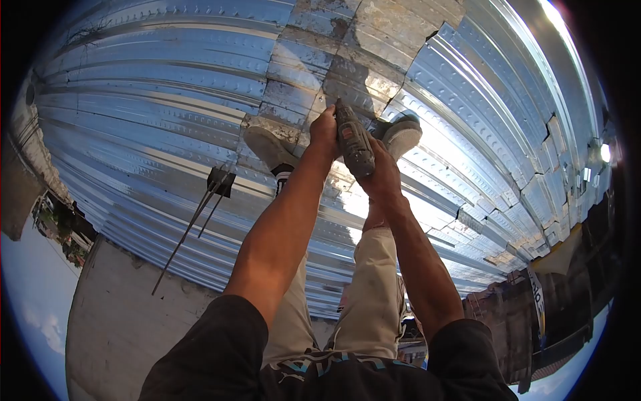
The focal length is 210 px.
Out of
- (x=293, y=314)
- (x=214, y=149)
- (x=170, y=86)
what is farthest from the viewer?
(x=214, y=149)

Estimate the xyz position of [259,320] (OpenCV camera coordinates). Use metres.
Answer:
(-0.056, 0.118, 0.191)

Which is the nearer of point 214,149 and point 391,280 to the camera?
point 391,280

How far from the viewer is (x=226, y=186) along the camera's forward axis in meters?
0.860

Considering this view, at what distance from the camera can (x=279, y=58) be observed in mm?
440

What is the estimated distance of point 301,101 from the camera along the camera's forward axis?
0.589m

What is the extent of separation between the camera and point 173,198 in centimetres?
100.0

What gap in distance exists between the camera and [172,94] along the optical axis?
55.6cm

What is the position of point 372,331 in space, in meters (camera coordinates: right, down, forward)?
(0.140, 0.279, 0.398)

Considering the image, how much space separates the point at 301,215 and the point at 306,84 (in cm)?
40.6

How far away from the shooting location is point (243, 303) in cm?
19.0

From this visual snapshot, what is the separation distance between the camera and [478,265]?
4.008 ft

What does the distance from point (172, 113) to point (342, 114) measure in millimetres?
662

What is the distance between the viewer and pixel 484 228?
0.885 metres

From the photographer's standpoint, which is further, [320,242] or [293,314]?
[320,242]

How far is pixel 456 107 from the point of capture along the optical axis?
18.66 inches

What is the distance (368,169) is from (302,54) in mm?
373

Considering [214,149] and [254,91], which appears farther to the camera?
[214,149]

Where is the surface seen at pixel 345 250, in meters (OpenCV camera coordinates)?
(0.193, 0.237, 1.172)

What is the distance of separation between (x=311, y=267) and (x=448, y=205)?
1.062 m

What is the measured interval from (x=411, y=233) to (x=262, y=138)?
1.661 feet

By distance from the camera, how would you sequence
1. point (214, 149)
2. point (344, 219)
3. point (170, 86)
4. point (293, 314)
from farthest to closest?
point (344, 219), point (214, 149), point (170, 86), point (293, 314)

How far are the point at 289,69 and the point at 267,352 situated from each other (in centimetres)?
70.2
